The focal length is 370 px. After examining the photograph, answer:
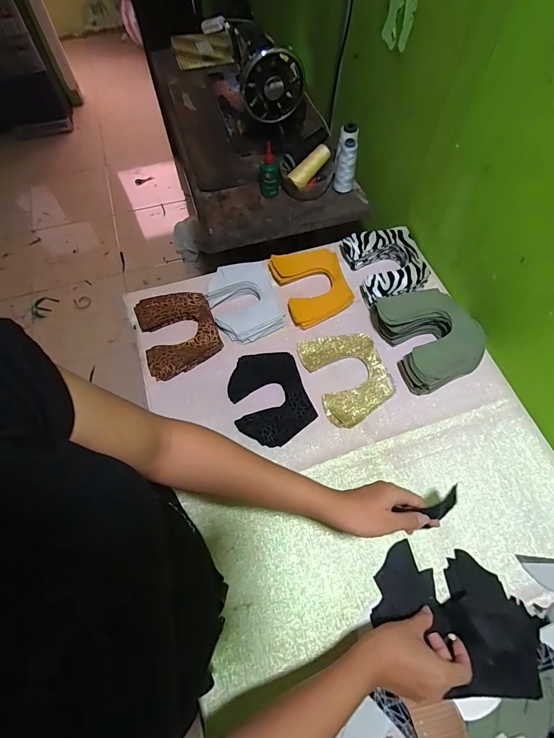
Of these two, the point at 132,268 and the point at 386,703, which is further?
the point at 132,268

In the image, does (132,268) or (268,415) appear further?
(132,268)

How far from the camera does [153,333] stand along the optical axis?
0.697 m

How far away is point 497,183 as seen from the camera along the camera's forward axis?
55.4 cm

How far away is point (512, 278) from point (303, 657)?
0.622 meters

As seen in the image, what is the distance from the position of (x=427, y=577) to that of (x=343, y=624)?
0.428ft

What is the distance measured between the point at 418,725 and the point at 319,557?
0.200 m

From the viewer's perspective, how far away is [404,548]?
52.7cm

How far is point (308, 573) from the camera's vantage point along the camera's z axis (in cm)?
51.9

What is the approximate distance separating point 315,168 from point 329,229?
5.36 inches

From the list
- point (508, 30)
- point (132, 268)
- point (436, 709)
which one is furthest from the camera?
point (132, 268)

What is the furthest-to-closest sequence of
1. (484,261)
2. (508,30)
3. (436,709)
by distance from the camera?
(484,261) > (508,30) > (436,709)

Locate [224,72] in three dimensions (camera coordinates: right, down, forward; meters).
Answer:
(-0.157, -0.881, 1.070)

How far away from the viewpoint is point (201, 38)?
3.876 feet

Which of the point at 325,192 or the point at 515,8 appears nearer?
the point at 515,8

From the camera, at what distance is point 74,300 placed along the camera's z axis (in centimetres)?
167.0

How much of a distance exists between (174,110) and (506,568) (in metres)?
1.354

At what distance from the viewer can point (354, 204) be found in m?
0.868

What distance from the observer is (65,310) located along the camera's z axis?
166.3cm

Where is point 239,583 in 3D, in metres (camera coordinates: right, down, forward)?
(-0.051, 0.295, 0.512)

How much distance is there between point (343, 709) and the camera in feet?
1.200

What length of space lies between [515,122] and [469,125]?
100 mm

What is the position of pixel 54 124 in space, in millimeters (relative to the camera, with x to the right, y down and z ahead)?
(-1315, -1447, 2152)
